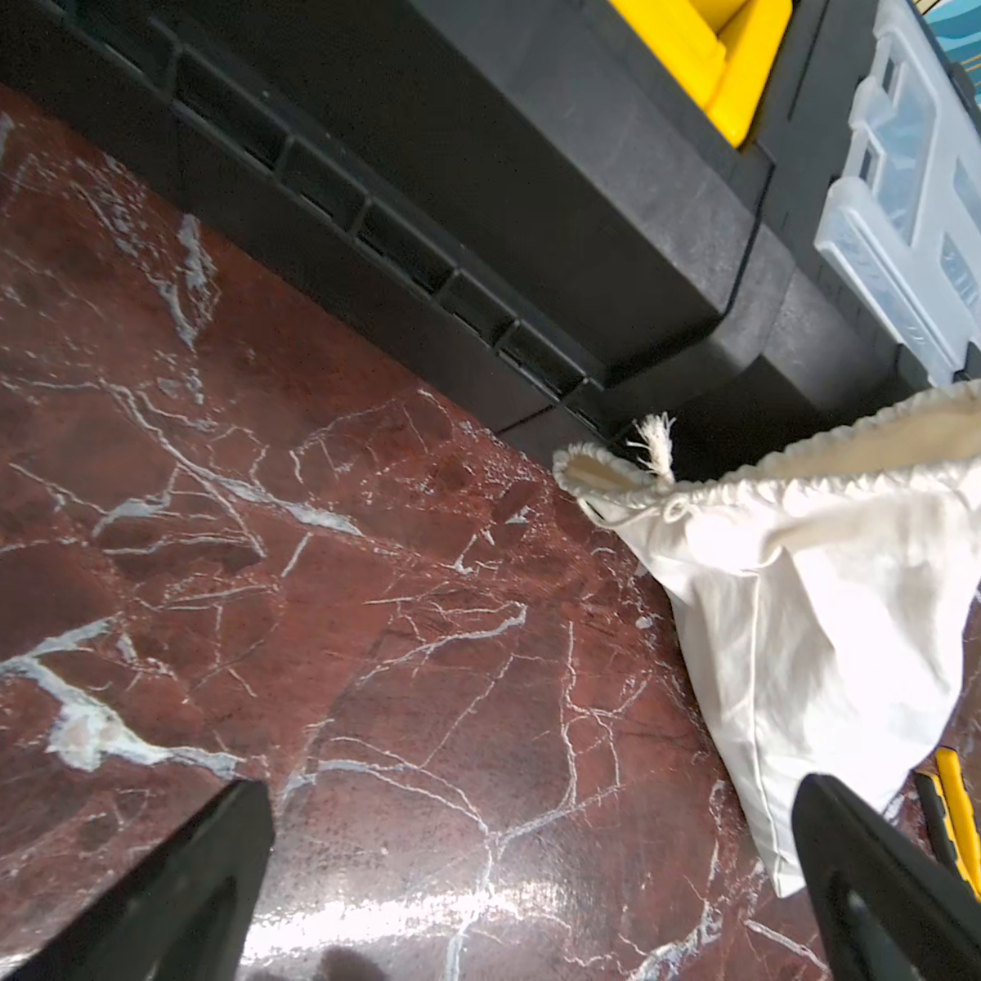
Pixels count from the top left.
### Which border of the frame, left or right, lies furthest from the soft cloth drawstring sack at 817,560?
left

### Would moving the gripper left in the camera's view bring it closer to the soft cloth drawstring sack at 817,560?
no

